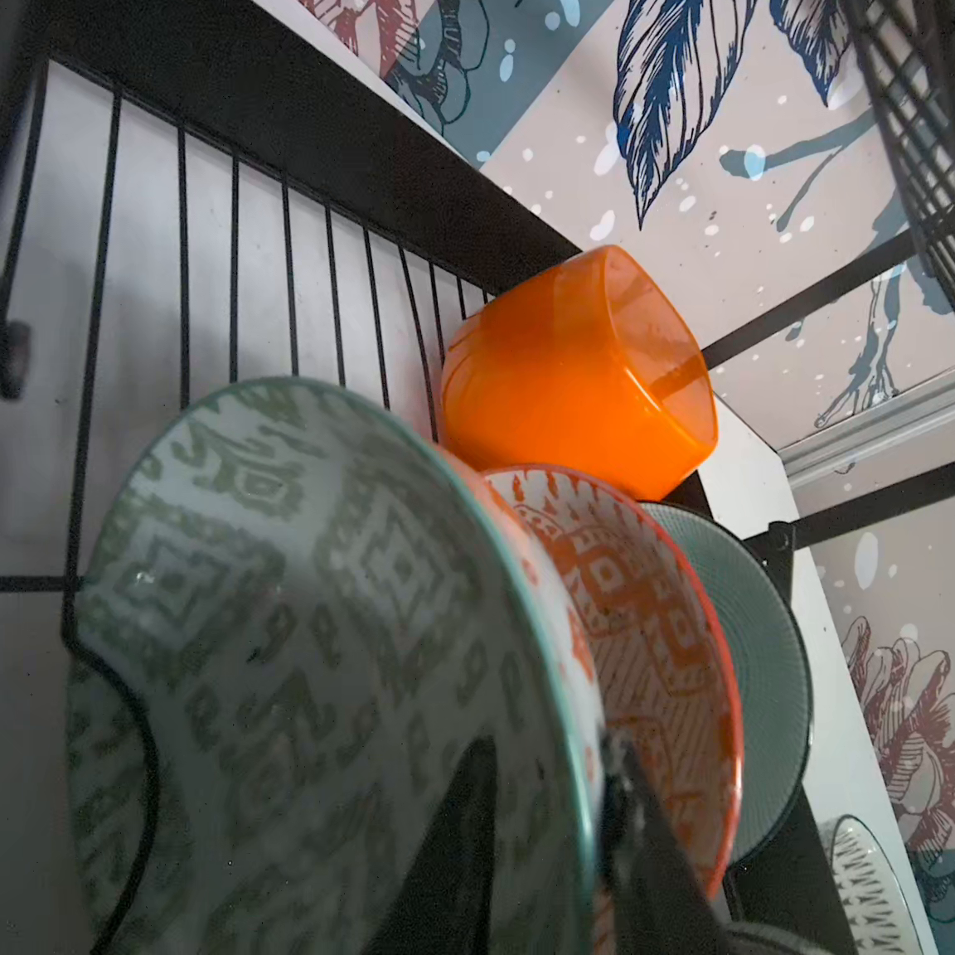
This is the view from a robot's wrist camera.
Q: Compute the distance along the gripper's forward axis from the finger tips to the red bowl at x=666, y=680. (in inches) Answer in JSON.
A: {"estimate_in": 1.1}
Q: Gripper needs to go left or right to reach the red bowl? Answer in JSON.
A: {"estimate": "right"}
